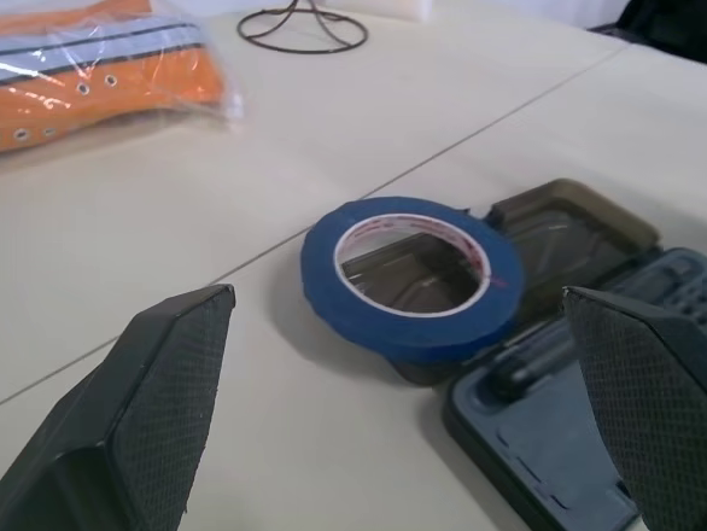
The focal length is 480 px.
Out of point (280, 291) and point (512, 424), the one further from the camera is point (280, 291).
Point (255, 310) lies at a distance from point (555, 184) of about 8.9 inches.
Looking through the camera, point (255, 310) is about 9.5 inches away.
